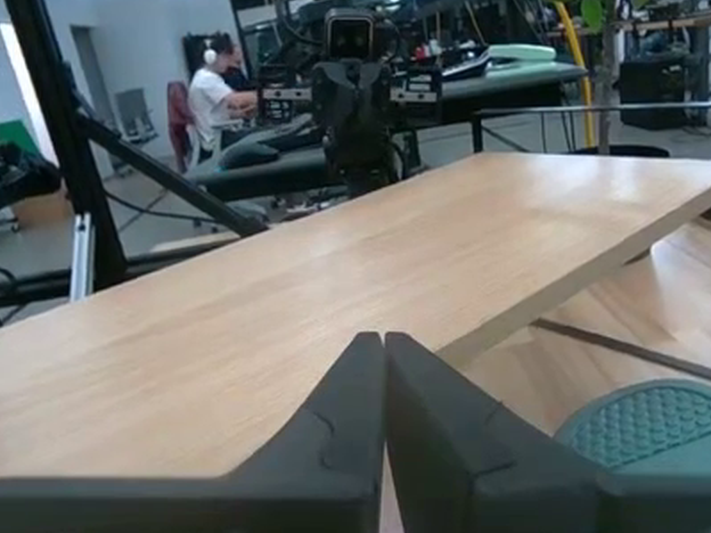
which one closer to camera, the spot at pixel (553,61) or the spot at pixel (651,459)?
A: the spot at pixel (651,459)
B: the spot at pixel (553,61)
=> A
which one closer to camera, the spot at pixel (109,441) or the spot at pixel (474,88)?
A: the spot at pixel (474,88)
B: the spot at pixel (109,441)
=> B
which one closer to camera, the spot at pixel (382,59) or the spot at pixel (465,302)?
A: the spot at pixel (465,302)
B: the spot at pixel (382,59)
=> A
